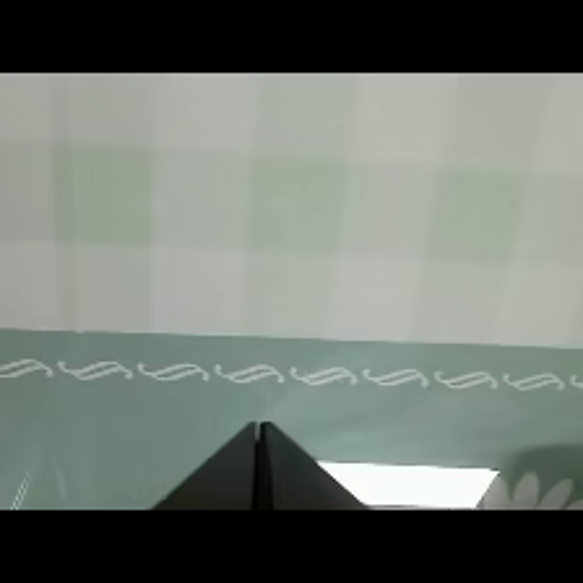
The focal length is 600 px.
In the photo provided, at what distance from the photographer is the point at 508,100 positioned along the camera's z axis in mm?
253

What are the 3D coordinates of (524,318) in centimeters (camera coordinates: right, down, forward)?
(13.3, -0.2, 29.3)

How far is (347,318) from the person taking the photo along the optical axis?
0.285 meters

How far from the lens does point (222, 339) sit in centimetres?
28.2

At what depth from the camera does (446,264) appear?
279 millimetres

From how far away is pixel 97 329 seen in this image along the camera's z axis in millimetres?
275

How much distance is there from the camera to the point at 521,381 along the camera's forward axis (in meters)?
0.306

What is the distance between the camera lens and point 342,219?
26.6 centimetres

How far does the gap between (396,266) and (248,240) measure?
7.1 centimetres

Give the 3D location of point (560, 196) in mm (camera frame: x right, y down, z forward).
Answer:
(140, -58, 272)

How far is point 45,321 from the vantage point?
0.888ft

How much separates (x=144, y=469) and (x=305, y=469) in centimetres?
17.2

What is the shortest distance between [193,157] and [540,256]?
0.550ft

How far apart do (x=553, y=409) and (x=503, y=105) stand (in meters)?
0.160

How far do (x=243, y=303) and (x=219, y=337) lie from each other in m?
0.020

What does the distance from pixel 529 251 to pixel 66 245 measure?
0.695 ft

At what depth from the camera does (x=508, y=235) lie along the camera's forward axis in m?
0.277

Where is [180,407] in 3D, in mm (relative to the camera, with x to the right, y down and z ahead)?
(-36, 41, 294)
